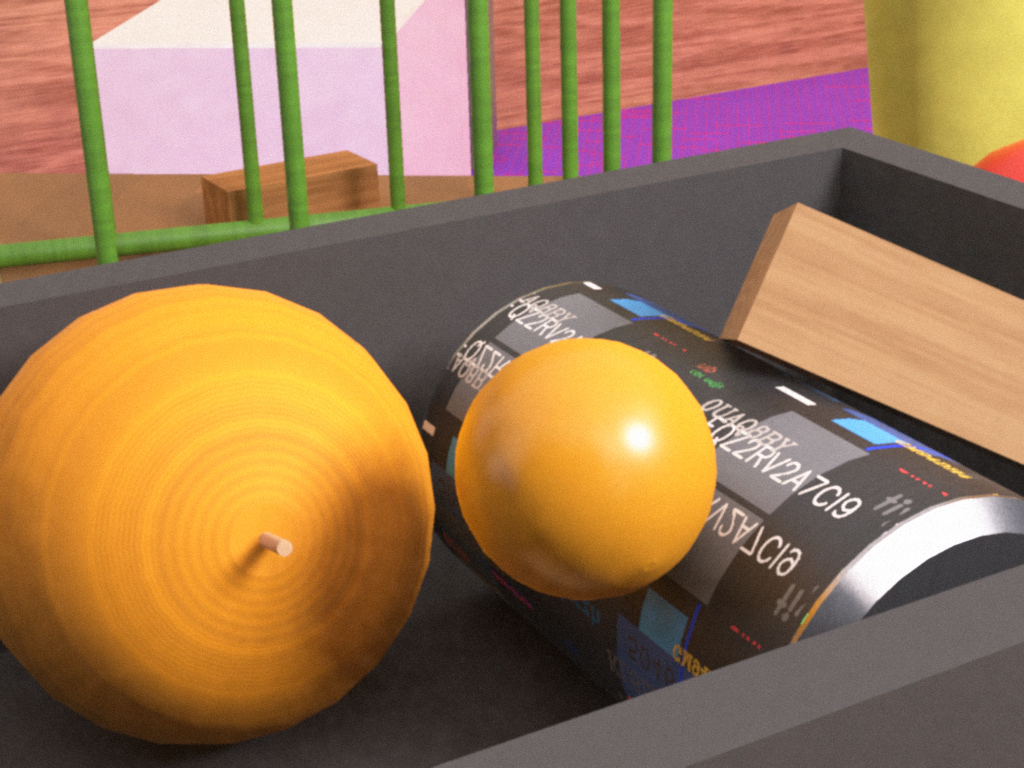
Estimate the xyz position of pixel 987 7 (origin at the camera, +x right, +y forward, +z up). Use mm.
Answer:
(138, 500, 109)

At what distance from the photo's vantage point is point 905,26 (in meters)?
0.517

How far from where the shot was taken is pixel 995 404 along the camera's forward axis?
29.5 cm

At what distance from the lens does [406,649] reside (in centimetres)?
34.3

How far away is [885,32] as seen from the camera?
0.525m

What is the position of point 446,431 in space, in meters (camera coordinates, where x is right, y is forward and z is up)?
(-0.013, 0.331, -0.009)

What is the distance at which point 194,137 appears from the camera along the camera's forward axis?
5.808 ft

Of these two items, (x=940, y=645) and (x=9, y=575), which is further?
(x=9, y=575)

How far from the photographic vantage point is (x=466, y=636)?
347mm

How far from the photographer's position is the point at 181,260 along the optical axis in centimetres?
34.5

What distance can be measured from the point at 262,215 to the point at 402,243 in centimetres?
23.9

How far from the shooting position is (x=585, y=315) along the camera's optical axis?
328mm

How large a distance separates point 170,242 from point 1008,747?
422 mm

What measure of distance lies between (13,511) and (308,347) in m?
0.055

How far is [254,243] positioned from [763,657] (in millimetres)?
182

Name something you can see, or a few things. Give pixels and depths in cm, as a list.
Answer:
- ball (585, 469): 24.3 cm

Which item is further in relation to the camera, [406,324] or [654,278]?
[654,278]

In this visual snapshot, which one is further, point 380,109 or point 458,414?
point 380,109
